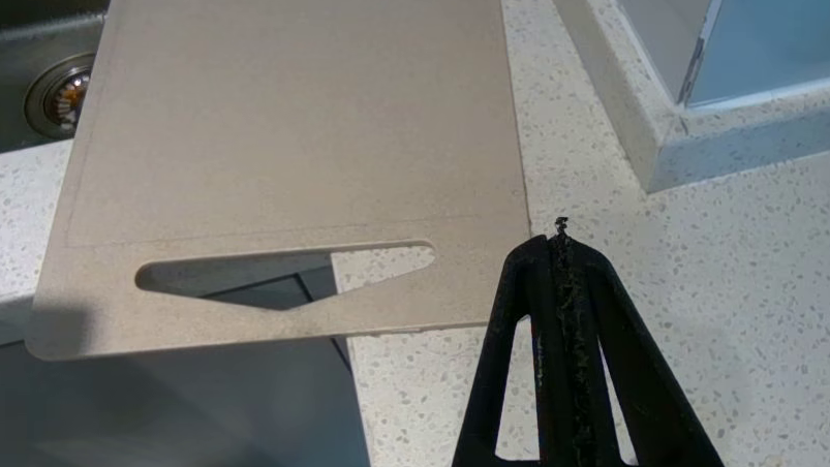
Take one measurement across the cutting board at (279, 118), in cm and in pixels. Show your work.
True size ~ 25.4 cm
Endpoints: (77, 135), (512, 100)
Apparent size = sqrt((512 - 77)**2 + (135 - 100)**2) = 436 px
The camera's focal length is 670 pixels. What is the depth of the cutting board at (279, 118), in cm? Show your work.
Distance from the camera = focal length * true size / apparent size = 670 * 25.4 / 436 = 39.0 cm
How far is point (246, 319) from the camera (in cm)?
33.2
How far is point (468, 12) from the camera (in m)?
0.428
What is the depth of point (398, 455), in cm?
30.2
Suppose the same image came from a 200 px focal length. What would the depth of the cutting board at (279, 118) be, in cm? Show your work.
Distance from the camera = focal length * true size / apparent size = 200 * 25.4 / 436 = 11.7 cm
